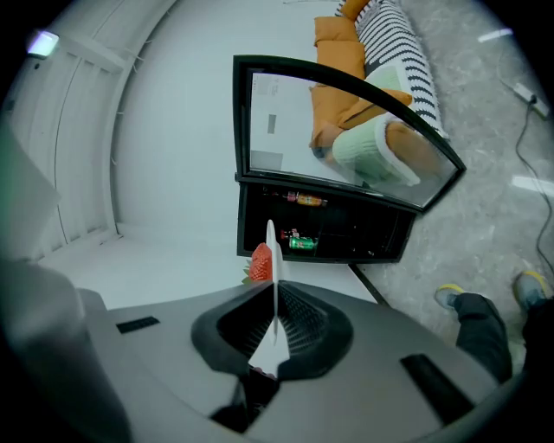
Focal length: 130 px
Checking: how far is pixel <307, 327> from my camera right now?

6.8 centimeters.

Quick check: how far is pixel <333, 317> from pixel <307, 327>?

2.6 centimeters.

Could you figure out which of pixel <333, 317> and pixel <274, 312> is farther away?

Pixel <274, 312>.

